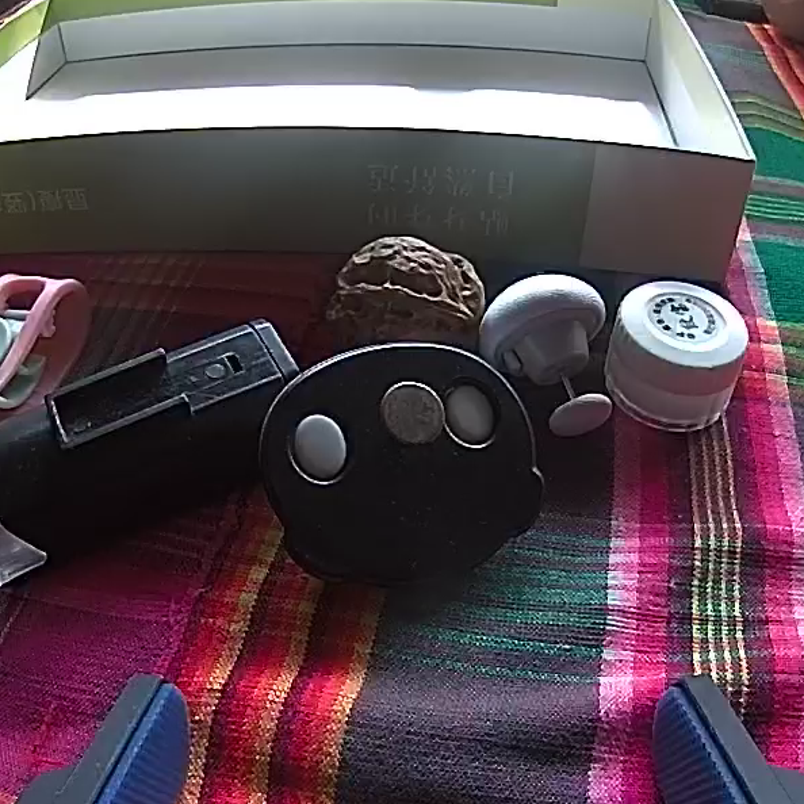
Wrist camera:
If I'm looking through this camera, how far away is the cardboard box near <69, 102>? Reply in plain English. Close to 269 mm.
gripper aperture needed for the black oval remote? Reply in plain English. Best guess: 46 mm.
